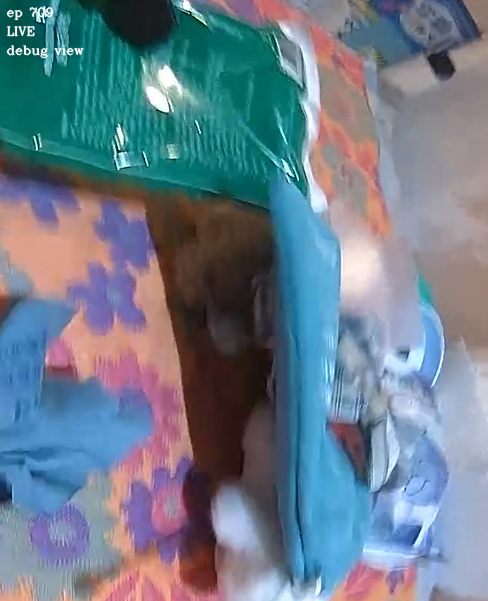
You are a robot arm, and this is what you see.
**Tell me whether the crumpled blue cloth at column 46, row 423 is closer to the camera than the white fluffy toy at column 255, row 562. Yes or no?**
Yes.

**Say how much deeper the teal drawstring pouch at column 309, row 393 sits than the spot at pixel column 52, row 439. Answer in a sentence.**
The extra depth of the teal drawstring pouch at column 309, row 393 over the spot at pixel column 52, row 439 is 2.7 centimetres.

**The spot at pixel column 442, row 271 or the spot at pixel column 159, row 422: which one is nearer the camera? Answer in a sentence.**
Between the spot at pixel column 159, row 422 and the spot at pixel column 442, row 271, the nearer to the camera turns out to be the spot at pixel column 159, row 422.

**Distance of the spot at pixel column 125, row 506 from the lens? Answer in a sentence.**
The image puts the spot at pixel column 125, row 506 at a depth of 14.0 centimetres.

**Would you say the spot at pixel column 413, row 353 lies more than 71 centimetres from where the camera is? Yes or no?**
No.

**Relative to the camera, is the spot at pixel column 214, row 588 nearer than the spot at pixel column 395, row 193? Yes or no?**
Yes.

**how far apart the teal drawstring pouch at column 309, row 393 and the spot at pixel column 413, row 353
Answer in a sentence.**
The distance separating the teal drawstring pouch at column 309, row 393 and the spot at pixel column 413, row 353 is roughly 23.6 centimetres.

